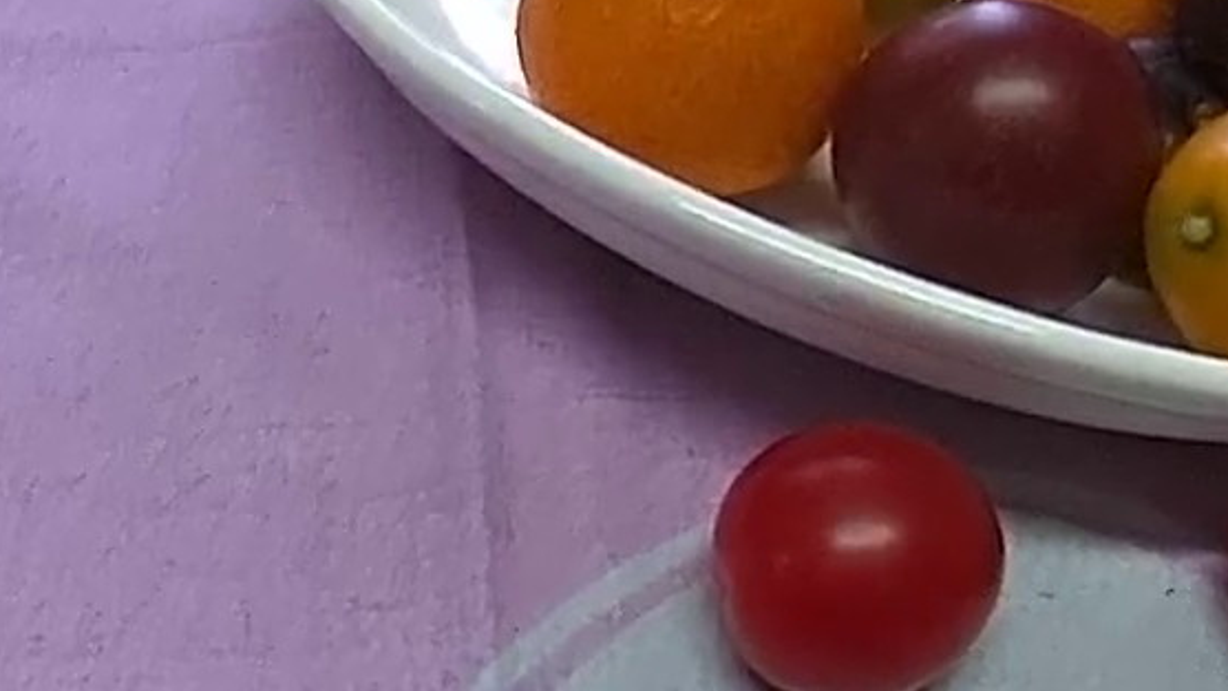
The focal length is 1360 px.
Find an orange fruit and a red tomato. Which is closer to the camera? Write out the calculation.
Orange fruit: at (694, 27), depth ≈ 15.6 cm
Red tomato: at (853, 546), depth ≈ 13.2 cm
Comparison: 13.2 < 15.6
Closer to the camera: red tomato
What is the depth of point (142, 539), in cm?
15.3
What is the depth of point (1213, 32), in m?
0.168
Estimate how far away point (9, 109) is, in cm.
20.1
